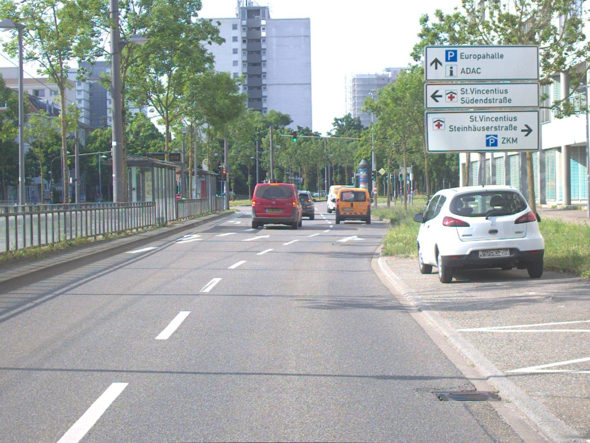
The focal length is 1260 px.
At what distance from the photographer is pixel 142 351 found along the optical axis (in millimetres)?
12003

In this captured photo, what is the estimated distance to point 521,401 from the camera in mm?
9501

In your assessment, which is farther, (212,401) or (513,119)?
(513,119)

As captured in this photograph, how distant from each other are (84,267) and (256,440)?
647 inches

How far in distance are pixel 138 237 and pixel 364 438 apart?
27785mm

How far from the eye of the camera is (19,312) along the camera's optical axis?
15.6 meters

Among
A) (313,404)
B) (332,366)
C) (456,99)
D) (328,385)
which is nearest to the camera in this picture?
(313,404)

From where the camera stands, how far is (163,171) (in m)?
54.7

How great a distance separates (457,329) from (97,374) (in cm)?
502

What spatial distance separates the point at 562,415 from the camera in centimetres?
885

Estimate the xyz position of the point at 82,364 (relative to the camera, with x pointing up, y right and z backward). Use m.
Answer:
(-1.23, -1.85, -10.95)

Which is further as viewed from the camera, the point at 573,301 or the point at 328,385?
the point at 573,301

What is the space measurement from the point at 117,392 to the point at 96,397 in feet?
1.10

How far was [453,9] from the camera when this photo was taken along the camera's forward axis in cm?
3169

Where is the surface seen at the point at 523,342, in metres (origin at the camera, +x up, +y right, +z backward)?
(-1.21, 2.30, -12.78)

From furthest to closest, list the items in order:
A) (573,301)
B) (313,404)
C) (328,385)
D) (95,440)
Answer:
(573,301), (328,385), (313,404), (95,440)

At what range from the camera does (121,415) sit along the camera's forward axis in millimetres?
8650

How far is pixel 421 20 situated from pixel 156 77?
103 feet

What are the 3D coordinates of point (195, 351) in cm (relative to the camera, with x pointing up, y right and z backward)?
(-124, -96, -1216)

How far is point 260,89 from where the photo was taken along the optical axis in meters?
58.5

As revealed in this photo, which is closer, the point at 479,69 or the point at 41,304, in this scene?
the point at 41,304

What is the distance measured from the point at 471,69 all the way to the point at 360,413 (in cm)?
2212

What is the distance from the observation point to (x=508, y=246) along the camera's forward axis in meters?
19.8
